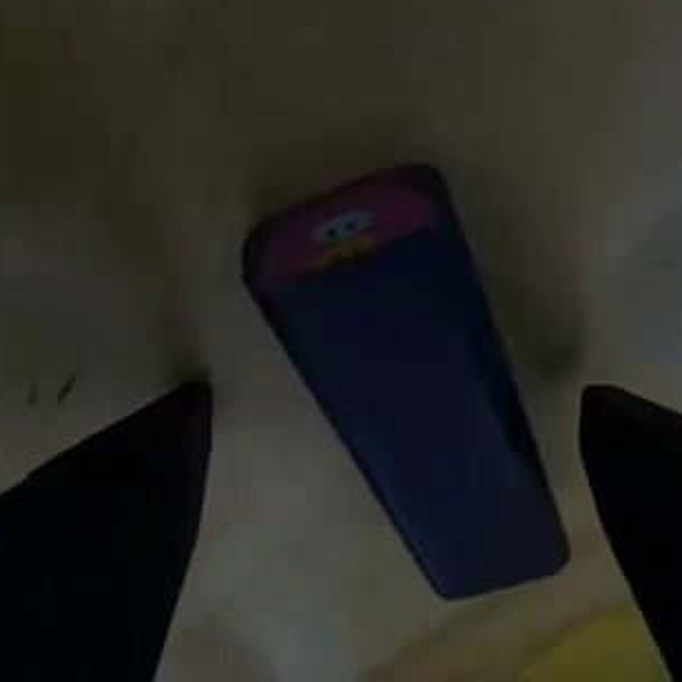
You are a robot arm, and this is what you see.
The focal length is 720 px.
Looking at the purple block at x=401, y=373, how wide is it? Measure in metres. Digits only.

0.024

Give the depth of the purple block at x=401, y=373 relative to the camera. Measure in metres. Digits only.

0.089

